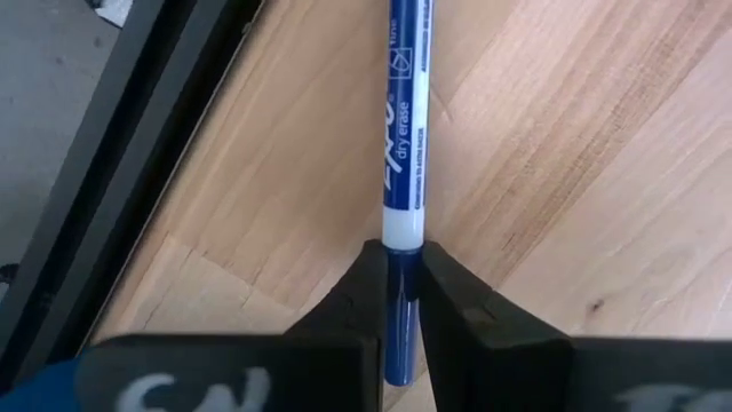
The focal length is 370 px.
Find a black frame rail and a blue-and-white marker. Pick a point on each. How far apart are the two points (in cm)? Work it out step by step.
Black frame rail: pixel (126, 172), depth ≈ 9.8 cm
Blue-and-white marker: pixel (403, 136), depth ≈ 8.8 cm
Offset in the image plane ≈ 7.3 cm
Depth offset = 9.8 − 8.8 = 1.0 cm
Distance = √(offset in the image plane² + depth offset²) = √(7.3² + 1.0²) = 7.4 cm
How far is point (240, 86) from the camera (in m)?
0.096
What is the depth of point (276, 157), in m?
0.101
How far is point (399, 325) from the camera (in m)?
0.104
